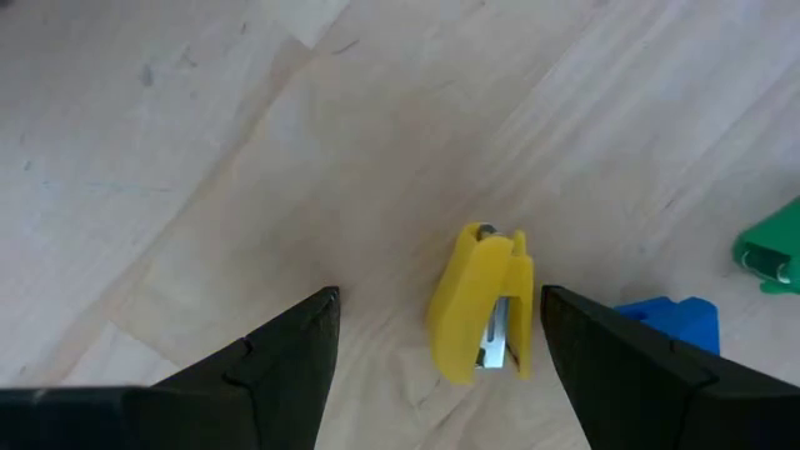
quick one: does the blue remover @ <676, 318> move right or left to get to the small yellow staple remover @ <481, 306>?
Left
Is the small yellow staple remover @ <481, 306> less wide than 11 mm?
Nope
